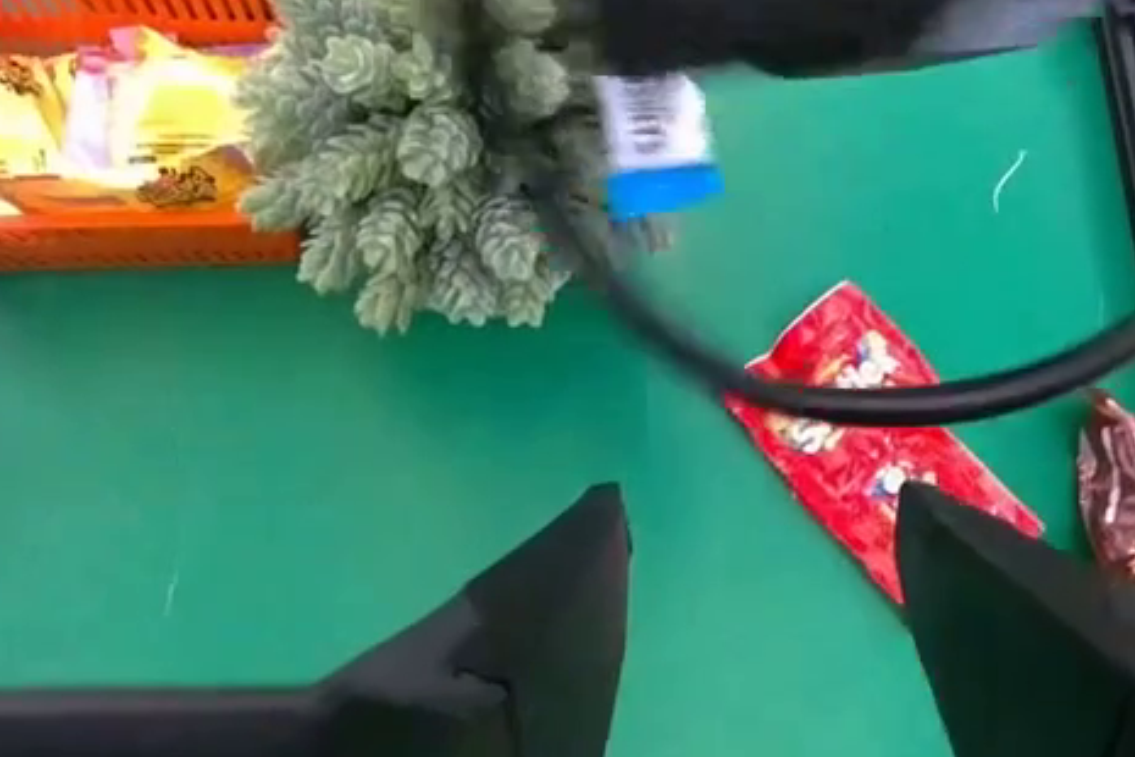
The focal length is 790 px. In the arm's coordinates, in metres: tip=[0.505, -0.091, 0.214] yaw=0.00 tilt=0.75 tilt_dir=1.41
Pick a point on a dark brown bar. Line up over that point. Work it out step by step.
Dark brown bar: pixel (1116, 482)
Spot straight below the gripper: (626, 640)
Gap right in the picture ≈ 0.203 m
Gap up in the picture ≈ 0.065 m
Picture right, in the arm's axes = (cos(yaw), sin(yaw)) = (cos(0.00), sin(0.00)) = (1.000, 0.000)
Picture up, in the arm's axes = (-sin(yaw), cos(yaw)) = (0.000, 1.000)
Move = gap right · picture right + gap up · picture up = 0.203 · (1.000, 0.000) + 0.065 · (0.000, 1.000) = (0.203, 0.065) m
Target = tip + move = (0.505, -0.091) + (0.203, 0.065) = (0.708, -0.026) m
Distance to move = √(0.203² + 0.065²) = 0.213 m
Already lined up (within 0.02 m)? 0.213 ≥ 0.02, so no
